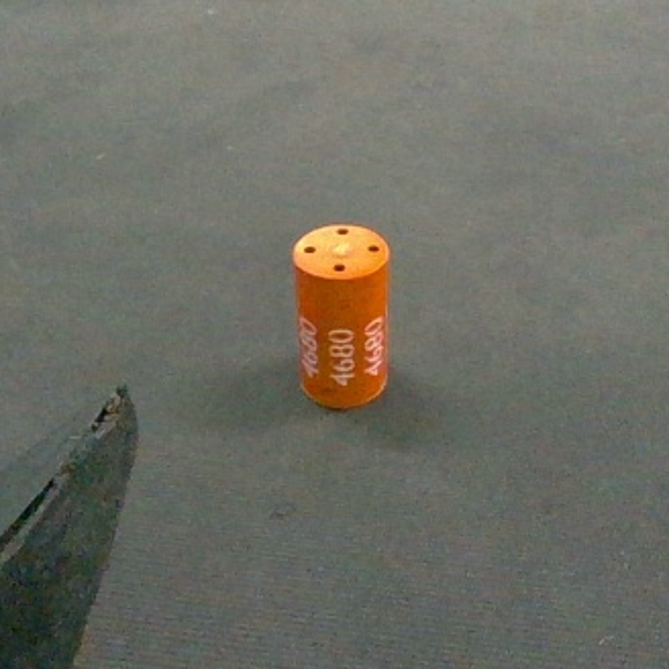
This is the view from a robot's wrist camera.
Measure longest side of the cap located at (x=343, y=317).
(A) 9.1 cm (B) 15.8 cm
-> A
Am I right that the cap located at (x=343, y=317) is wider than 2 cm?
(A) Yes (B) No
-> A
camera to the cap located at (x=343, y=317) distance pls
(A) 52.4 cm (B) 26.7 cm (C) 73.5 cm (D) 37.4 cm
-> D
